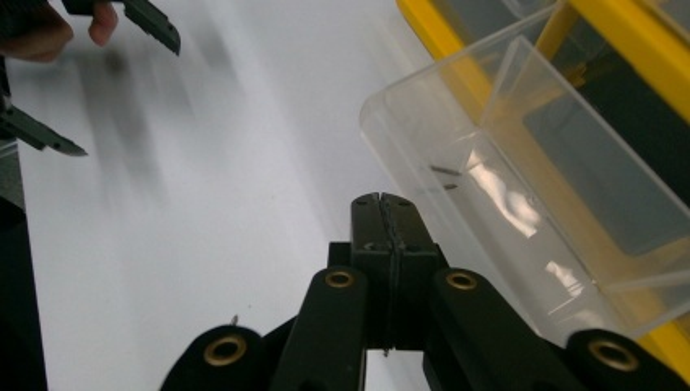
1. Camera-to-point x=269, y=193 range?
24.8 cm
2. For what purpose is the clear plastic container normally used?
Storing and sorting small items.
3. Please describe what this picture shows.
A closed black gripper is positioned above a white surface beside a clear plastic container and a yellow-edged case, while part of a hand and another dark tool are visible at the upper left.
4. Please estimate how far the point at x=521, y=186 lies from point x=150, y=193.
25.9 cm
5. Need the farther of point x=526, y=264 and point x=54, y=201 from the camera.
Point x=54, y=201
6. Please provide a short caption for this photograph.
A black gripper works over a white surface next to a transparent bin.
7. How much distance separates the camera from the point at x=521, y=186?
23.1 cm
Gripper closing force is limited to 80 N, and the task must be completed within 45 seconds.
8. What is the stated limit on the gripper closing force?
The gripper closing force is limited to 80 N.
